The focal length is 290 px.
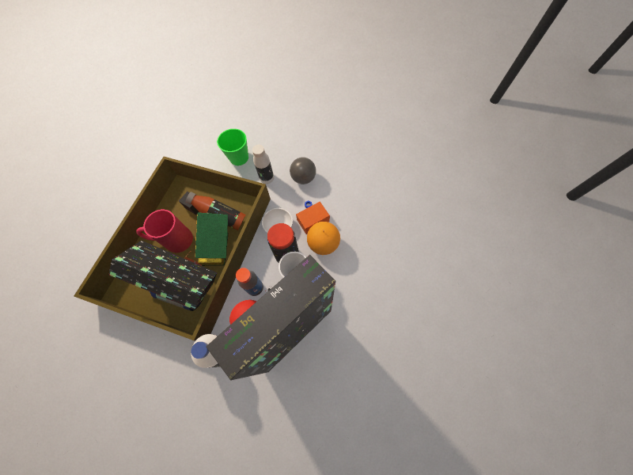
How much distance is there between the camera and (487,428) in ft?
1.970

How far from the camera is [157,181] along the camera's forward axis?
79.0 cm

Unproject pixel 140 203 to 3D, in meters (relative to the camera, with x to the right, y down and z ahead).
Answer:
(-0.453, -0.086, 0.752)

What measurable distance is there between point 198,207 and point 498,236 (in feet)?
2.534

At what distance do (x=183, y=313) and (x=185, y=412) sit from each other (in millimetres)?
210

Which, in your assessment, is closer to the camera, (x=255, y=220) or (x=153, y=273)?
(x=153, y=273)

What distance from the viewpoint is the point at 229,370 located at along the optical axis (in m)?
0.387

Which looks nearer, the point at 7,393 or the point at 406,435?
the point at 406,435

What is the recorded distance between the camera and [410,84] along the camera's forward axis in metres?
0.982

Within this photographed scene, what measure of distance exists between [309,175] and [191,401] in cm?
59.9

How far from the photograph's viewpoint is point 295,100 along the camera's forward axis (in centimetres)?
96.5

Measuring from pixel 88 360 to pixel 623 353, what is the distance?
1.202 m

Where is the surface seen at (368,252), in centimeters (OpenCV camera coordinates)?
(13.4, 4.0, 75.3)

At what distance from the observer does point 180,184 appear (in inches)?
33.23

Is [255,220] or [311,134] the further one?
[311,134]

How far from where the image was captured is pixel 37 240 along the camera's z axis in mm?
788

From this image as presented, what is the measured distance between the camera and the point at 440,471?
0.575m
